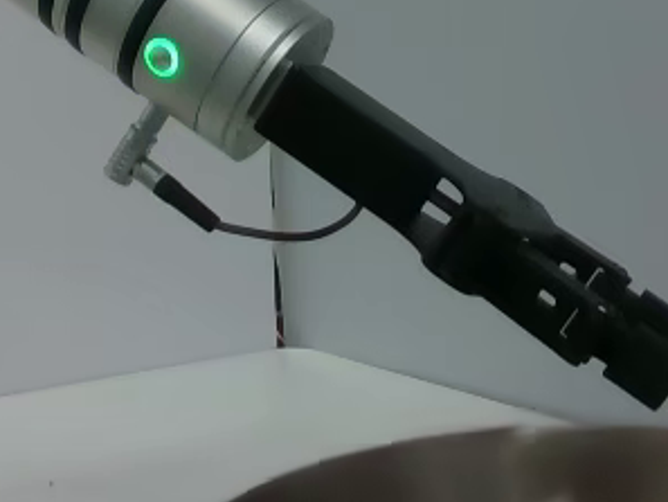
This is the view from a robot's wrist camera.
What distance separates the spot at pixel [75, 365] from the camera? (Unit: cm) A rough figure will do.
Its depth is about 95 cm.

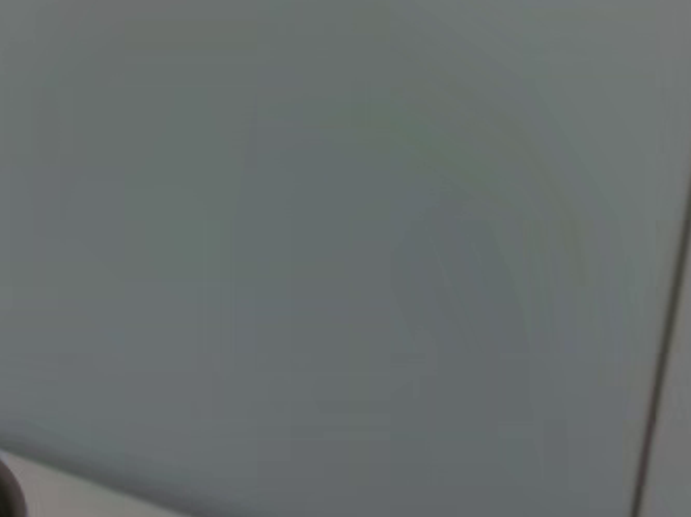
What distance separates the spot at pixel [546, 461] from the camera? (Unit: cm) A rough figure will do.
Its depth is about 49 cm.

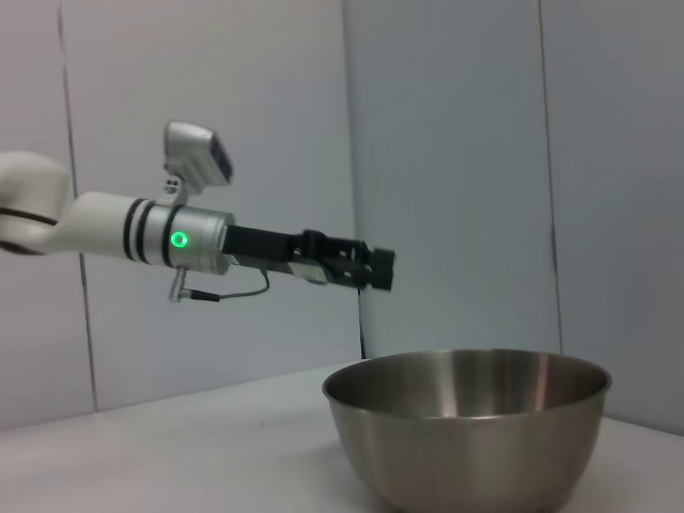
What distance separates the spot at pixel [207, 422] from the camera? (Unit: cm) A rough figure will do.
Its depth is about 76 cm.

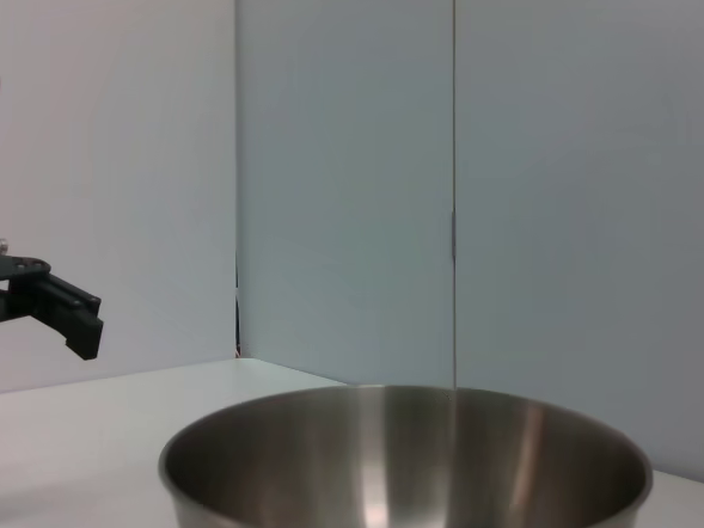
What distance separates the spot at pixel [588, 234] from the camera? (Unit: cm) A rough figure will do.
Its depth is about 59 cm.

